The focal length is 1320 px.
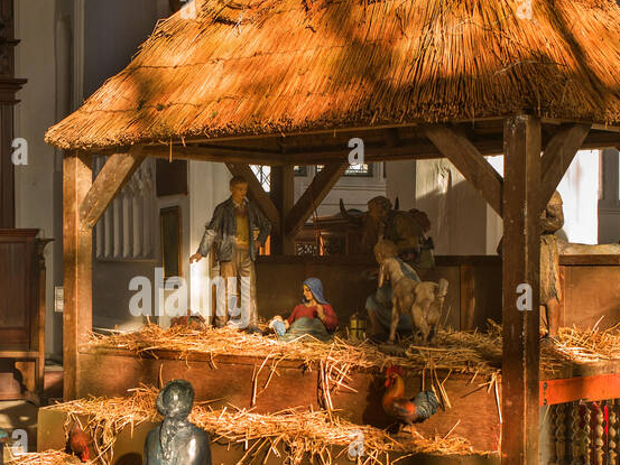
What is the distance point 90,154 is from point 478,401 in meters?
2.72

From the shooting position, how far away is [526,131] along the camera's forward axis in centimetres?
594

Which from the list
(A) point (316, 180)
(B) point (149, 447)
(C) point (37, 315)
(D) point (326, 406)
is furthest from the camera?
(C) point (37, 315)

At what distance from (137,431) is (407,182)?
3.30m

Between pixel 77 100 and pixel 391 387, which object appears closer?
pixel 391 387

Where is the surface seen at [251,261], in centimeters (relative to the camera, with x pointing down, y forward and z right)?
(18, 824, -36)

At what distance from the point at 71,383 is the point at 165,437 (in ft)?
7.70

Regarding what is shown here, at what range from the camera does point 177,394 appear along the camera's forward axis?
207 inches

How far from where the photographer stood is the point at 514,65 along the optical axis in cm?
598

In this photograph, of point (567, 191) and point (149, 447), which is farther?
point (567, 191)

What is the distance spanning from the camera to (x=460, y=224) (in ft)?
29.2

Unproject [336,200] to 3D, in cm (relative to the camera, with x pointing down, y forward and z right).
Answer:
(-43, 1805, 35)

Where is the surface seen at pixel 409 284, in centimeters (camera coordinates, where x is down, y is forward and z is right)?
(26, 672, 50)

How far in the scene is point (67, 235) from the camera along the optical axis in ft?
24.4

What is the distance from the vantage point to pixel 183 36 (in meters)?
7.60

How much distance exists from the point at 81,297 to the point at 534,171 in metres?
2.82

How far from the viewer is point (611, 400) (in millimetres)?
8078

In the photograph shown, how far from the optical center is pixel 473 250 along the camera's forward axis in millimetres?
8719

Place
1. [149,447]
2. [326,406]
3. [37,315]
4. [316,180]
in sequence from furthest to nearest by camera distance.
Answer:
[37,315]
[316,180]
[326,406]
[149,447]

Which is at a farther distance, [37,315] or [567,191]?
[37,315]

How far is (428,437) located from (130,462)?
1.69 m

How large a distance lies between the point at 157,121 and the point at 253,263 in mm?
1663

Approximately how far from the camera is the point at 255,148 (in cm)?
823
